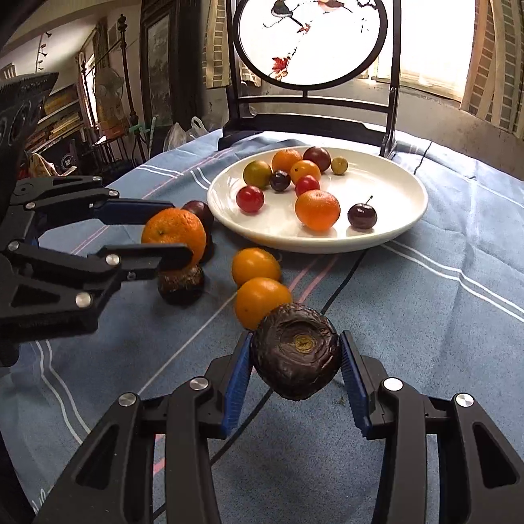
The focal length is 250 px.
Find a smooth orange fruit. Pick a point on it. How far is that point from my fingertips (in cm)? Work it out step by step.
Where the fingertips would meet: at (299, 342), depth ~ 12.9 cm
Smooth orange fruit: at (251, 263), depth ~ 18.7 cm
Forward = object depth - fingertip depth = 18.7 - 12.9 = 5.8 cm
Right of the fingertips ~ -3.6 cm
Down from the fingertips ~ -4.5 cm
Distance = sqrt(forward**2 + right**2 + down**2) = sqrt(5.8**2 + (-3.6)**2 + (-4.5)**2) = 8.2 cm
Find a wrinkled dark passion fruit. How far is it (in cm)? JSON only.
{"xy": [296, 355], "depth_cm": 10.3}
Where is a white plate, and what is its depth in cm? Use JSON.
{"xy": [399, 200], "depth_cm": 27.3}
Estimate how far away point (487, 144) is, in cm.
69.3
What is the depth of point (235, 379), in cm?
8.3
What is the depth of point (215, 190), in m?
0.271
